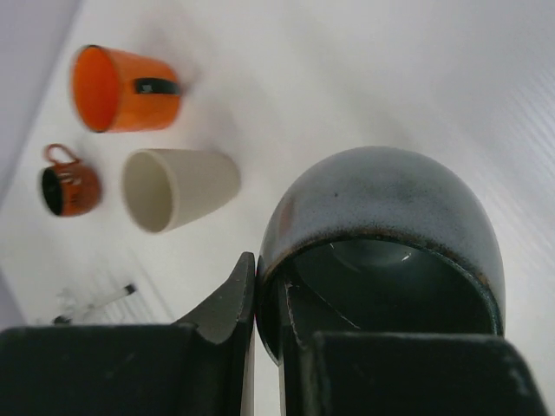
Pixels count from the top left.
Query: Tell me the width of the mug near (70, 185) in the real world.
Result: about 8.2 centimeters
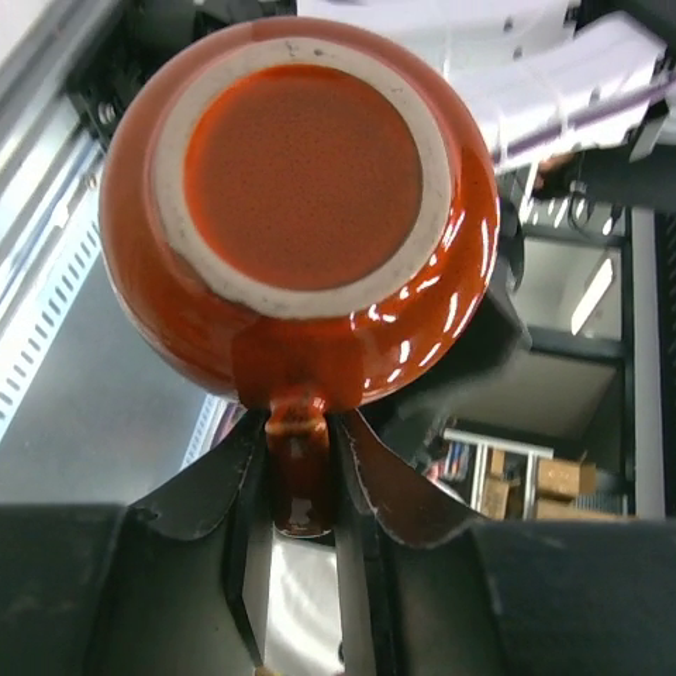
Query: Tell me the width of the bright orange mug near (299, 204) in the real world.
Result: about 7.9 centimeters
